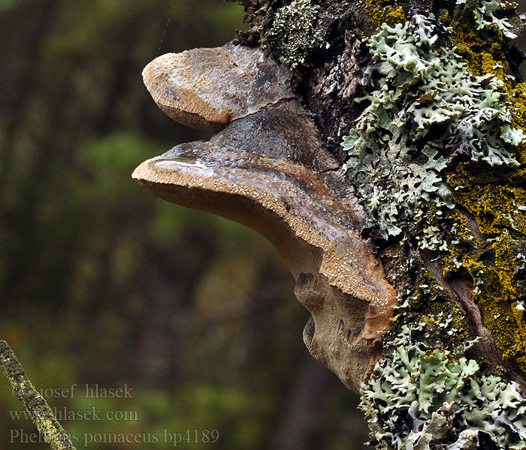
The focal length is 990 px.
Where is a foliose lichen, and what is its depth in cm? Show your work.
Pixel: (423, 127)
Edge pixels: (394, 235), (443, 30)
Size in the image = √((443 − 394)² + (235 − 30)²) = 211 px
True size ≈ 4.1 cm
Depth = focal length × true size ÷ size in the image = 990 × 4.1 ÷ 211 = 19.2 cm
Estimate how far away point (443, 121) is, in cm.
18.8
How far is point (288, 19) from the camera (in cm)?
20.5
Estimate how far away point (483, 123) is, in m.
0.191
